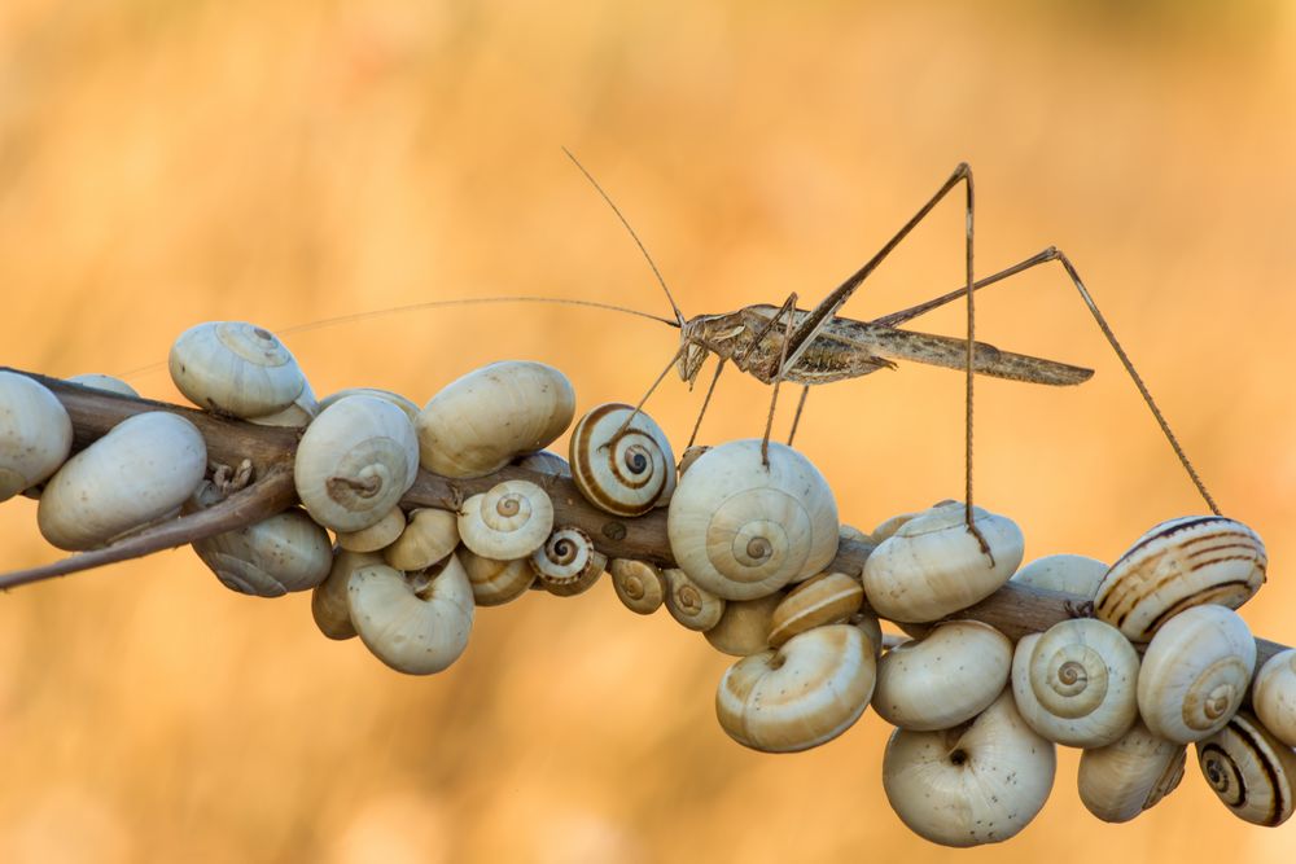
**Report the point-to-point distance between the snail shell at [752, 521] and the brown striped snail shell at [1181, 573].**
0.039 m

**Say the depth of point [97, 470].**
0.177 m

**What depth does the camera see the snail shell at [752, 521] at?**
0.185 m

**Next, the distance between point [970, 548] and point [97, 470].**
0.078 m

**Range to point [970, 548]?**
0.186 m

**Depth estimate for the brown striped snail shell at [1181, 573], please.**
0.184 m

